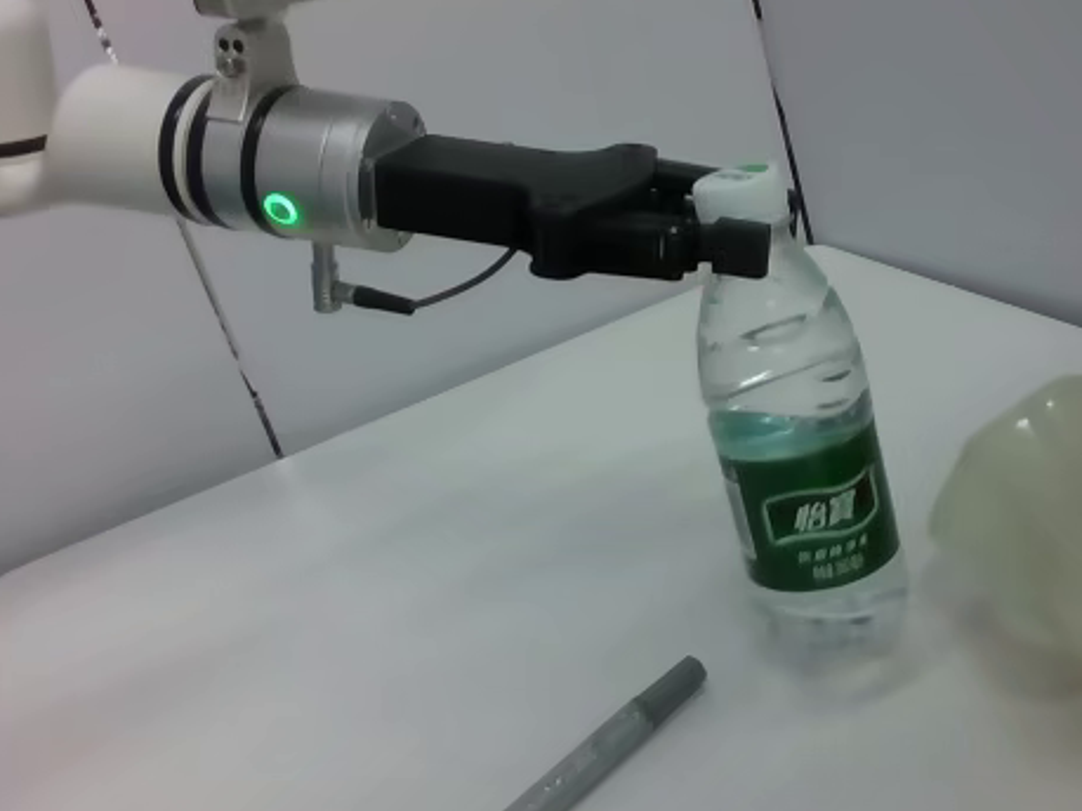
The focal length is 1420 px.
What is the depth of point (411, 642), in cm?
66.1
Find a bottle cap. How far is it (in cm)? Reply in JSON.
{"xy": [750, 192], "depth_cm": 46.8}
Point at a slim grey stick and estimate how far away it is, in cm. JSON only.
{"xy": [635, 722], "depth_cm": 54.3}
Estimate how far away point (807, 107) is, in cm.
97.8
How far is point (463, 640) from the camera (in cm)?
65.2
